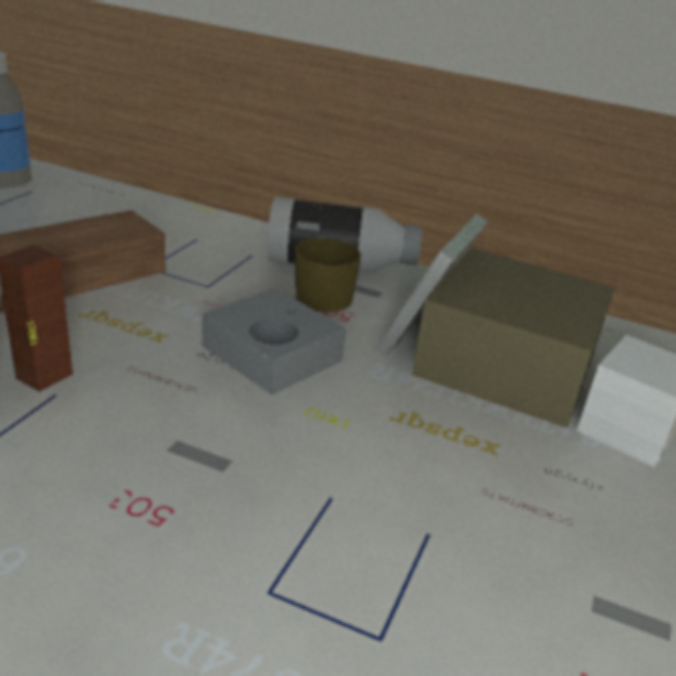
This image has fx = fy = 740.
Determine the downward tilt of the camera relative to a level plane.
about 31°
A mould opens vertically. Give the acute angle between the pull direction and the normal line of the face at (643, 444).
about 90°
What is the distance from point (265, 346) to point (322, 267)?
about 3.6 in
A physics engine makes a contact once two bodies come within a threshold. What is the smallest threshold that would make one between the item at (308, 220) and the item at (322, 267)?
about 0.4 in
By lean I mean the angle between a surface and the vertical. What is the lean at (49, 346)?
about 0°
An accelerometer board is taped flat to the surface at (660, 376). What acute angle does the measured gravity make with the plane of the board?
about 90°
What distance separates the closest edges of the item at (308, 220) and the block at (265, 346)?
about 2.7 in
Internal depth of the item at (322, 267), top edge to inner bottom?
about 1.2 in
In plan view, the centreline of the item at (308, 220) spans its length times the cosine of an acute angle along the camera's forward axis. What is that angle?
about 89°
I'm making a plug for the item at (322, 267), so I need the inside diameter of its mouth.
about 1.7 in
